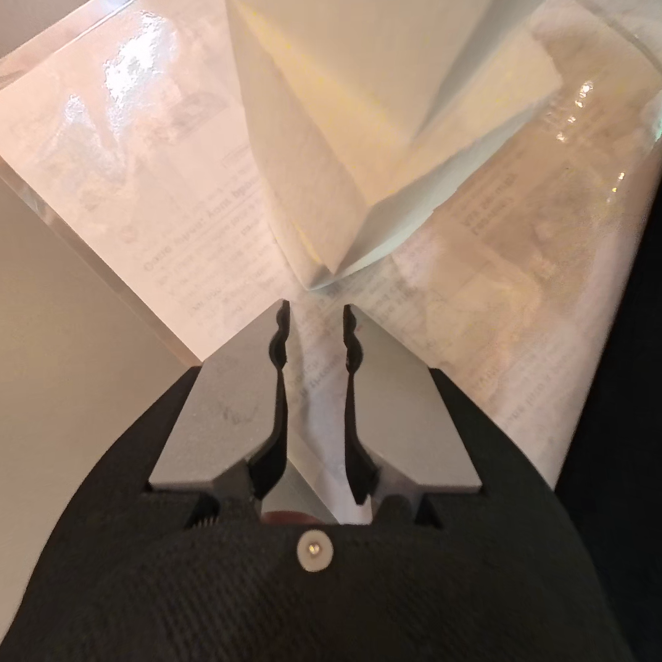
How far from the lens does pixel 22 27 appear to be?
13.2 cm

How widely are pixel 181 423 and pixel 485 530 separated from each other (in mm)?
69

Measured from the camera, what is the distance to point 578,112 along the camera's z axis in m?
0.179

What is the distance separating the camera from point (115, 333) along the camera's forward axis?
137 millimetres

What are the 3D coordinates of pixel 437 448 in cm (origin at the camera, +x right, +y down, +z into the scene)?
(2.4, 2.7, 7.1)

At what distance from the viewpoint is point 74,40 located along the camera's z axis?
137 millimetres

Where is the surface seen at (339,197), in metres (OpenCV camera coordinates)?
(0.001, -0.028, 0.065)

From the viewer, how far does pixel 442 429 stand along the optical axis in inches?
2.99

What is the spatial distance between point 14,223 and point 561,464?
0.280 meters

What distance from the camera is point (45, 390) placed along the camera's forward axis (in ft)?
0.427

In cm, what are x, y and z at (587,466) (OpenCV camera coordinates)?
(12.1, 6.4, 15.1)

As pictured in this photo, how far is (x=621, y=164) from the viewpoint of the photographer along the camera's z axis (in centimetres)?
17.9

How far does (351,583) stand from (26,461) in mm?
160

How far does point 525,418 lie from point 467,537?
12.5cm

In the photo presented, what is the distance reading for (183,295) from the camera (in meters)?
0.143

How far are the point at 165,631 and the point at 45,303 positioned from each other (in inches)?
5.86

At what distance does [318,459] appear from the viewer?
0.487 feet

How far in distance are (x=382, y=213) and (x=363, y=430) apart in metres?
0.050
